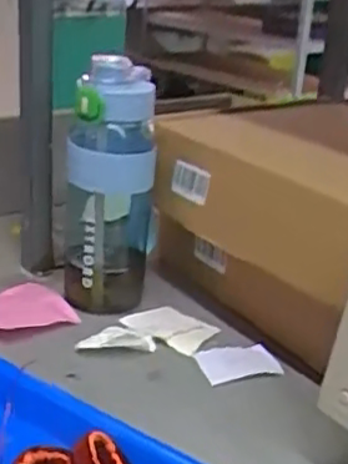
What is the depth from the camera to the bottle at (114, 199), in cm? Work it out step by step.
Opposite edges: (113, 54), (108, 312)
Actual size across the line of sight ≈ 23.6 cm
Size in pixels = sqrt((113 - 108)^2 + (312 - 54)^2) = 258 px
Focal length ≈ 750 px
Depth = focal length * actual size / size in pixels = 750 * 23.6 / 258 = 68.6 cm
